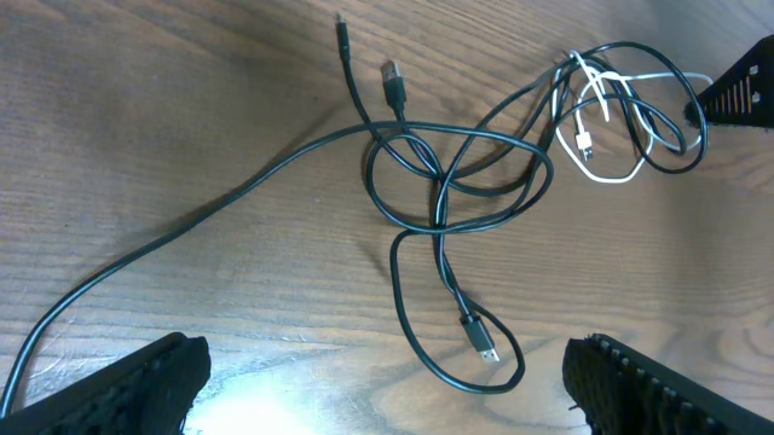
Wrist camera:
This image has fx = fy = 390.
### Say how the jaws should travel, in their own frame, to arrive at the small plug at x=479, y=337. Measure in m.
0.07 m right / 0.15 m down / 0.16 m forward.

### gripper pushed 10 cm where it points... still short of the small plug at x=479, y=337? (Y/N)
Y

